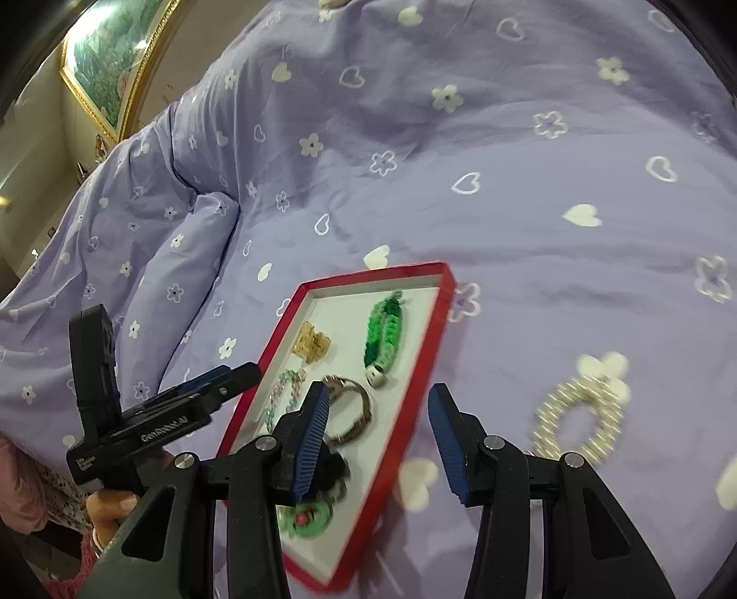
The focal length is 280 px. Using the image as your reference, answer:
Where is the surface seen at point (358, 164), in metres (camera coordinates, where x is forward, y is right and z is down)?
(0.398, -0.025, -0.236)

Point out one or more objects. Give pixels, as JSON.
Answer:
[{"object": "pearl bracelet", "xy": [580, 419]}]

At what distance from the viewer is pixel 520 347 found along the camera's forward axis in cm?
18.7

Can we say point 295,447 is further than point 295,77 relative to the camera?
No

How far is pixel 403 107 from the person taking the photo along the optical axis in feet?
1.050

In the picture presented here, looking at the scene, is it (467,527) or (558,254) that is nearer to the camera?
(467,527)

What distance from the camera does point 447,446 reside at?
0.086 meters

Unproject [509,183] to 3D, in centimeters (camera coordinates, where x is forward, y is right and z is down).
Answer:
(25.9, 14.7, -14.4)

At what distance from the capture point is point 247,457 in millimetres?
68

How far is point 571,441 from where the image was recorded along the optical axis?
0.422 ft

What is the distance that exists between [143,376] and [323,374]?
0.518 metres

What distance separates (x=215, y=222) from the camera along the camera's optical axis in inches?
24.17

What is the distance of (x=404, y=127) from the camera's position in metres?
0.339

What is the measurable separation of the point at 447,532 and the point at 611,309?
0.189 metres

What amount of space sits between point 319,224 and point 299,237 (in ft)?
0.164

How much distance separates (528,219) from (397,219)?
0.168 m

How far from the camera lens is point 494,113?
27.5 centimetres

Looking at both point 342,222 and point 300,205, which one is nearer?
point 342,222
